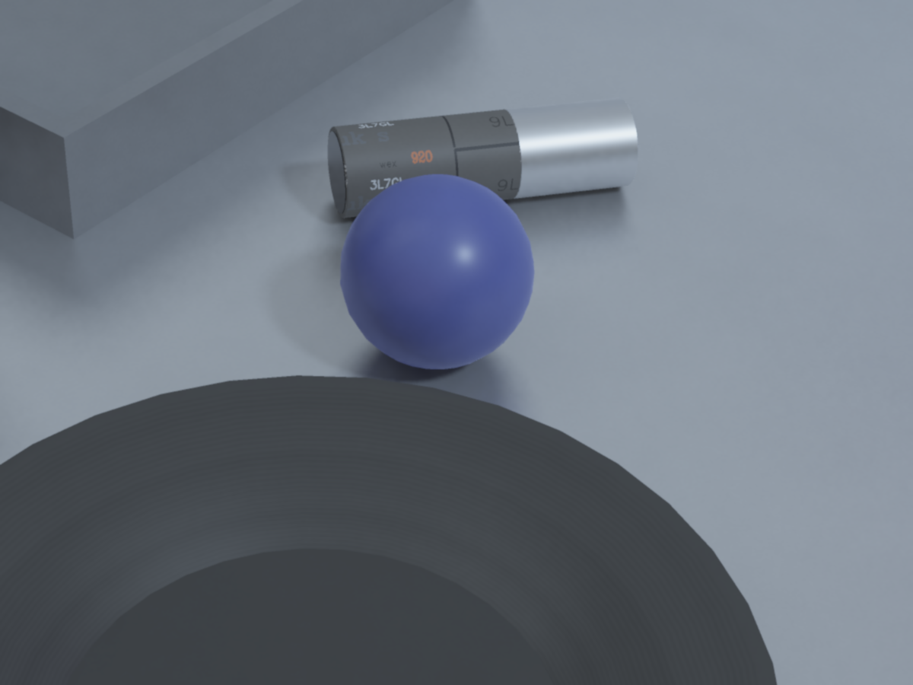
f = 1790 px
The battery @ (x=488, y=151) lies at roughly 0.407 m from the camera.
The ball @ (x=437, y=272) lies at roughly 0.346 m from the camera.
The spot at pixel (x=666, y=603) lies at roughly 0.307 m from the camera.
